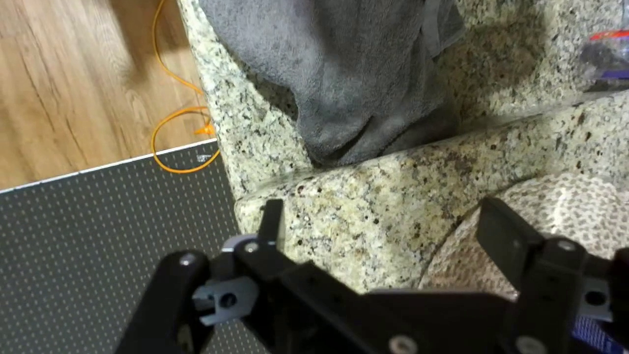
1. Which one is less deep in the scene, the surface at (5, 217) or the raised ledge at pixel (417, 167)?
raised ledge at pixel (417, 167)
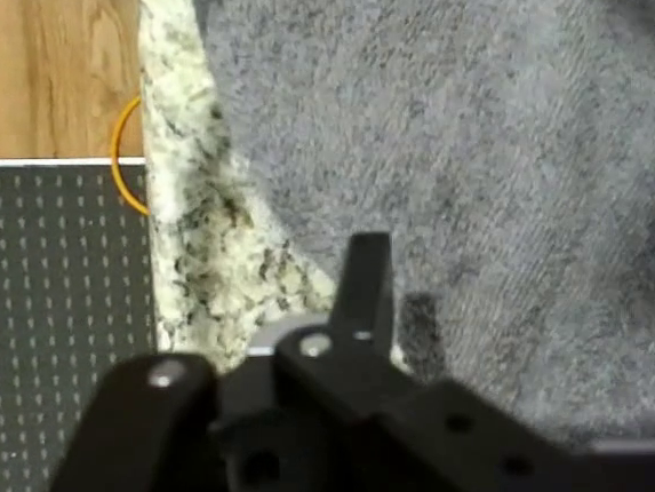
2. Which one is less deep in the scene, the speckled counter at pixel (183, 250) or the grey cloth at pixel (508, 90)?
grey cloth
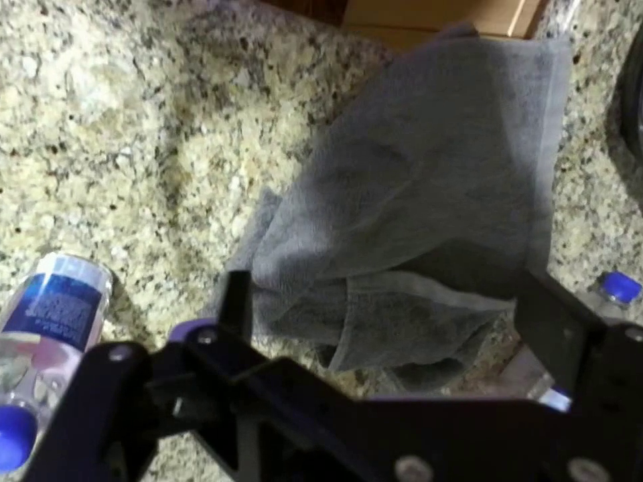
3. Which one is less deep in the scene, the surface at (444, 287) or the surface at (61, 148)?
surface at (61, 148)
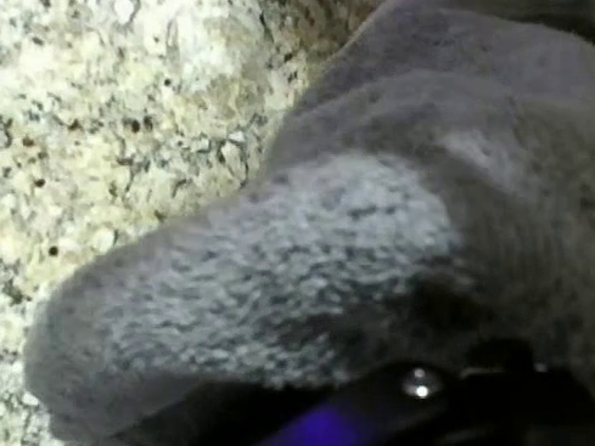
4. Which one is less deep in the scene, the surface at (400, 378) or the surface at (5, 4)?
surface at (400, 378)
